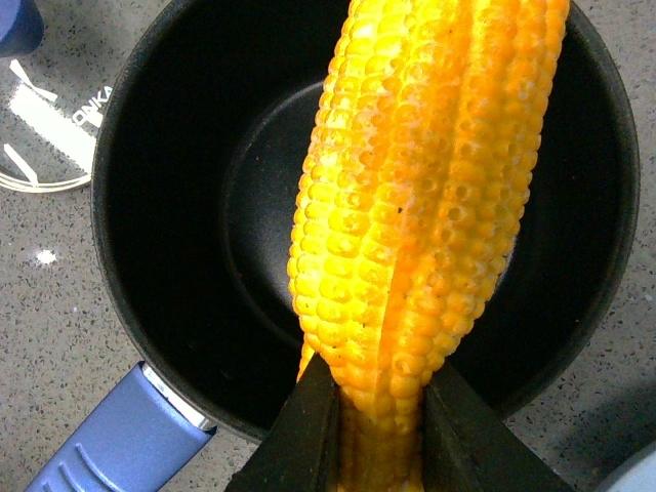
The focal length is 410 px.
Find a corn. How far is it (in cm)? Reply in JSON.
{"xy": [422, 154], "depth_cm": 7.6}
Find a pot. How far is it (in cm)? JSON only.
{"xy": [203, 138], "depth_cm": 18.7}
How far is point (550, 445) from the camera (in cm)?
18.7
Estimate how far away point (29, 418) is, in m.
0.24
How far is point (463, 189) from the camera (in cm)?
7.7
